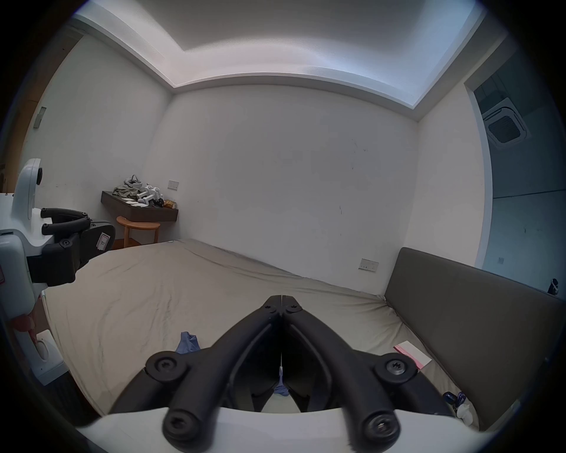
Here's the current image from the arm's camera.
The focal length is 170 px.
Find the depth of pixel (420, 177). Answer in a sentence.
The camera sees pixel (420, 177) at a depth of 1.16 m.
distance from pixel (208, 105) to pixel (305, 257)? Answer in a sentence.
From pixel (208, 105) to pixel (305, 257) it is 2.01 m.
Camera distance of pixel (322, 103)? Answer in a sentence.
The depth of pixel (322, 103) is 1.34 m.
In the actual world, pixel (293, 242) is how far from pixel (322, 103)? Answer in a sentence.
Between pixel (293, 242) and pixel (322, 103), the distance is 1.39 m.
